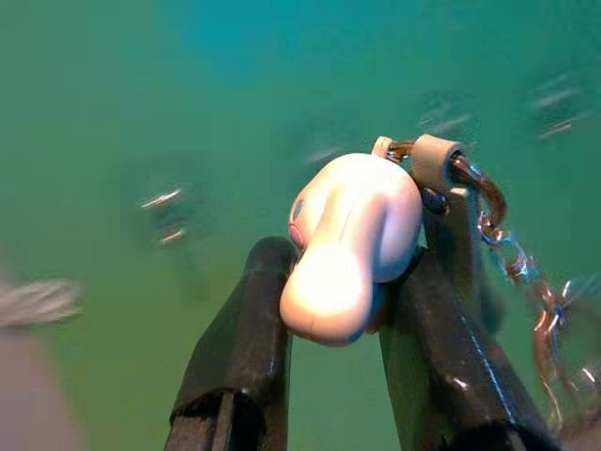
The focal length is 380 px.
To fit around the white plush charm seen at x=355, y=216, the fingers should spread 2.7 centimeters.
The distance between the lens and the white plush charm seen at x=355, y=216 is 7.3 centimeters.
